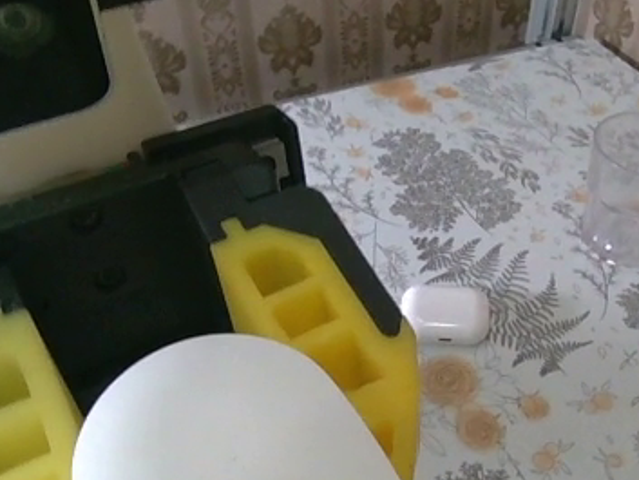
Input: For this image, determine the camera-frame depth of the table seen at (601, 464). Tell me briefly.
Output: About 38.9 cm.
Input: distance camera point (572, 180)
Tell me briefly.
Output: I'd estimate 59.1 cm.
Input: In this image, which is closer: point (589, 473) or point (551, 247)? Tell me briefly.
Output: The closer one is point (589, 473).
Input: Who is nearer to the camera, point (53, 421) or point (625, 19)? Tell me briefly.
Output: Going with point (53, 421).
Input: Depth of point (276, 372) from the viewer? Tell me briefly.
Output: Looks like 10.7 cm.
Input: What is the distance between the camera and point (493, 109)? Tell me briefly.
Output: The camera is 68.0 cm from point (493, 109).
